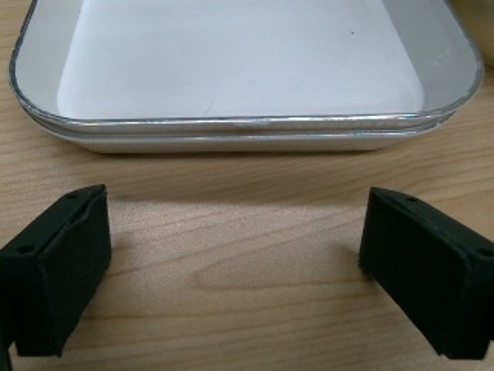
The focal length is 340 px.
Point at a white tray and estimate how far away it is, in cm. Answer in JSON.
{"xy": [145, 74], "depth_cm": 13.0}
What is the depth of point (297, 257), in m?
0.10
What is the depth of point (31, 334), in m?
0.06
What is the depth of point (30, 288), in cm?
6.1
